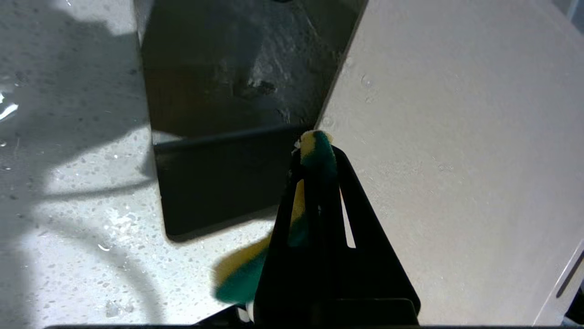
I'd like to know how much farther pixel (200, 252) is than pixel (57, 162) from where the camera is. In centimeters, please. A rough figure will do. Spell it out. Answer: Nine centimetres
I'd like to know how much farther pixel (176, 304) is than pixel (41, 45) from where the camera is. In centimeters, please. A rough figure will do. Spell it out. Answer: Eleven centimetres
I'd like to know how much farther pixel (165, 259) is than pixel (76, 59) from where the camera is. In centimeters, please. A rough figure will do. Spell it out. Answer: Eight centimetres
